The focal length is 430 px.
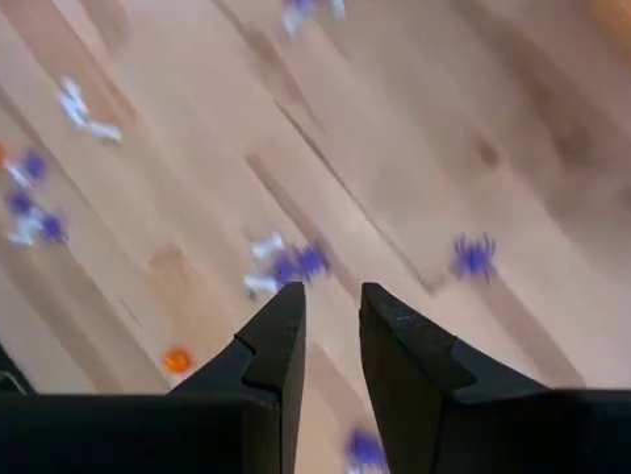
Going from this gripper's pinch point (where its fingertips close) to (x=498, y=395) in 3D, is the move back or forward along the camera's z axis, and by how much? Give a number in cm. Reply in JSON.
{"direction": "back", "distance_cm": 5.1}

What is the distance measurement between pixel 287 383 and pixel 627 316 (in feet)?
0.905

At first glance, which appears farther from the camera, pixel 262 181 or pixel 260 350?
pixel 262 181

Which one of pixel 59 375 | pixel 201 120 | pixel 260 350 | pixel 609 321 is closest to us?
pixel 260 350

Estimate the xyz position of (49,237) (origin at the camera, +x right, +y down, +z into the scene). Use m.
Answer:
(-0.234, 0.001, 0.364)

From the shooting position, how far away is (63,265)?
0.366 m

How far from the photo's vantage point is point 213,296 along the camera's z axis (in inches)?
13.09

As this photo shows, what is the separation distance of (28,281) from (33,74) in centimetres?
18.2

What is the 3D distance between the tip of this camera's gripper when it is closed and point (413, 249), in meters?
0.187

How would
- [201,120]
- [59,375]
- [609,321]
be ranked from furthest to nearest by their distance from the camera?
[59,375], [201,120], [609,321]

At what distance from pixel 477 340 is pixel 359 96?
0.177m

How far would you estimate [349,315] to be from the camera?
0.306m

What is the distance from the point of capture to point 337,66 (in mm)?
278

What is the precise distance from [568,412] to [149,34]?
1.136 feet

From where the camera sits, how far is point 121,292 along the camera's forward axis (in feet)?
1.164

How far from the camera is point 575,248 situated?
0.858 ft

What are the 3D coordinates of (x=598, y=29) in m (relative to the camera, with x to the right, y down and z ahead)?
(0.156, -0.114, 0.238)

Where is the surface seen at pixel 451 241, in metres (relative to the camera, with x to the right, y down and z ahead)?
(0.087, 0.003, 0.279)

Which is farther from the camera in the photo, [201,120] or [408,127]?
[201,120]

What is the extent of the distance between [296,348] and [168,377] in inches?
12.72

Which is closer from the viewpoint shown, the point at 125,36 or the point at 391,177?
the point at 391,177

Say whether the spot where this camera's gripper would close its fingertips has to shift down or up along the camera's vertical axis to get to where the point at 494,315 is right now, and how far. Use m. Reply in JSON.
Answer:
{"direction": "down", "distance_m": 0.033}

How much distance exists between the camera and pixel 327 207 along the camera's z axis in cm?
29.6

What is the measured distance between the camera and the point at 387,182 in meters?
0.283

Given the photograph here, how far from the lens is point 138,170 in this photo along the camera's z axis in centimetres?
32.9

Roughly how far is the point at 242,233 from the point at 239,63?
0.392 ft

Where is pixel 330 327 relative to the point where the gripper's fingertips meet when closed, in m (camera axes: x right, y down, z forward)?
(0.005, 0.047, 0.202)
